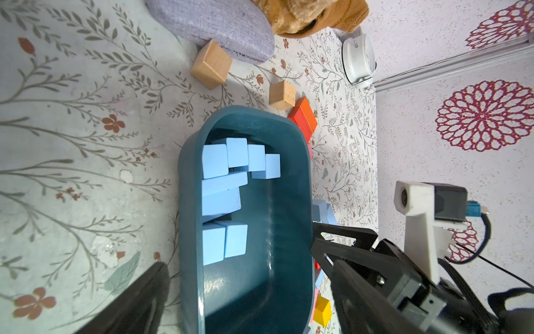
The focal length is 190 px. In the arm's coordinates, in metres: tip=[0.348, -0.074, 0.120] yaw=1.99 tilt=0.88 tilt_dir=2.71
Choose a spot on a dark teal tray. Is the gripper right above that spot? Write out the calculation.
Dark teal tray: at (249, 294)
Where the gripper would land: (171, 227)
Error right in the image: about 0.095 m
Error up in the image: about -0.093 m
Image right, in the arm's axes = (cos(yaw), sin(yaw)) = (cos(1.99), sin(1.99)) = (-0.407, 0.913)
Image up, in the arm's axes = (-sin(yaw), cos(yaw)) = (-0.913, -0.407)
Move = error right * image right + error up * image up = 0.095 * (-0.407, 0.913) + (-0.093) * (-0.913, -0.407) = (0.046, 0.125) m
Goal = tip + move = (0.348, -0.074) + (0.046, 0.125) = (0.394, 0.051) m
Distance to move = sqrt(0.046^2 + 0.125^2) = 0.133 m
Lined up (within 0.02 m)? 0.133 >= 0.02, so no
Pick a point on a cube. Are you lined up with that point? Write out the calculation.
Cube: at (210, 68)
Where the gripper would land: (171, 227)
Error right in the image: about 0.025 m
Error up in the image: about 0.150 m
Image right, in the arm's axes = (cos(yaw), sin(yaw)) = (cos(1.99), sin(1.99)) = (-0.407, 0.913)
Image up, in the arm's axes = (-sin(yaw), cos(yaw)) = (-0.913, -0.407)
Move = error right * image right + error up * image up = 0.025 * (-0.407, 0.913) + 0.150 * (-0.913, -0.407) = (-0.147, -0.038) m
Goal = tip + move = (0.348, -0.074) + (-0.147, -0.038) = (0.201, -0.112) m
Distance to move = sqrt((-0.147)^2 + (-0.038)^2) = 0.152 m
Lined up (within 0.02 m)? 0.152 >= 0.02, so no
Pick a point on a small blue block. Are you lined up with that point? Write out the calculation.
Small blue block: at (236, 144)
Where the gripper would land: (171, 227)
Error right in the image: about 0.048 m
Error up in the image: about 0.077 m
Image right, in the arm's axes = (cos(yaw), sin(yaw)) = (cos(1.99), sin(1.99)) = (-0.407, 0.913)
Image up, in the arm's axes = (-sin(yaw), cos(yaw)) = (-0.913, -0.407)
Move = error right * image right + error up * image up = 0.048 * (-0.407, 0.913) + 0.077 * (-0.913, -0.407) = (-0.090, 0.012) m
Goal = tip + move = (0.348, -0.074) + (-0.090, 0.012) = (0.258, -0.062) m
Distance to move = sqrt((-0.090)^2 + 0.012^2) = 0.091 m
Lined up (within 0.02 m)? 0.091 >= 0.02, so no
